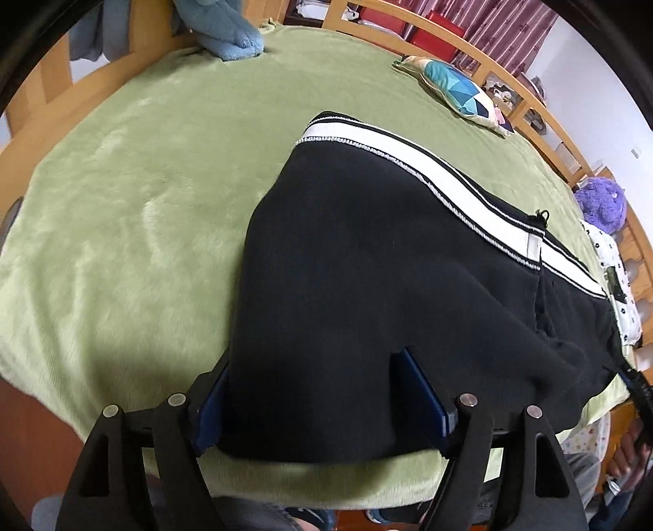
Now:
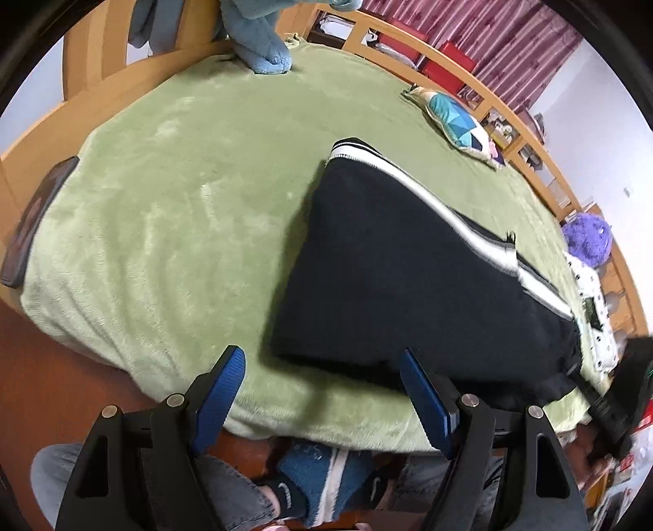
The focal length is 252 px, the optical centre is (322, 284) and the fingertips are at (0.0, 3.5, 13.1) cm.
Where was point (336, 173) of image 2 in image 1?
[307, 156]
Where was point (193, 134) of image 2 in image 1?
[140, 142]
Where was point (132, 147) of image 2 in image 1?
[71, 173]
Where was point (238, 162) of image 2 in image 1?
[192, 165]
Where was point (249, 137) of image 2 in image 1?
[209, 132]
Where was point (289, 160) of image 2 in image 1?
[258, 152]
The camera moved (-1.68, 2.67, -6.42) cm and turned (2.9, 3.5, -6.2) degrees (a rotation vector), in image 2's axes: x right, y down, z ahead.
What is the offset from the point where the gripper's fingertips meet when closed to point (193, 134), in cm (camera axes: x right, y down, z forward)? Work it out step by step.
Same point in image 1: (140, 142)
Lens distortion: too large to triangulate
Depth by eye ≈ 21.8 cm
Right of the camera ≈ -14.6 cm
Down from the camera ≈ -16.8 cm
Offset = (right, down, depth) - fingertips = (-14.6, -16.8, 21.8) - (0.0, 3.5, 13.1) = (-14.6, -20.3, 8.7) cm
Would closing now pinch that exact spot? no
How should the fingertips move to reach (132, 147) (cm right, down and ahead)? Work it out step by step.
Same point in image 1: (71, 173)
Lens distortion: too large to triangulate
Depth by eye ≈ 17.5 cm
Right of the camera ≈ -19.8 cm
Down from the camera ≈ -14.2 cm
Offset = (right, down, depth) - fingertips = (-19.8, -14.2, 17.5) - (0.0, 3.5, 13.1) = (-19.8, -17.7, 4.4) cm
Would closing now pinch that exact spot? no
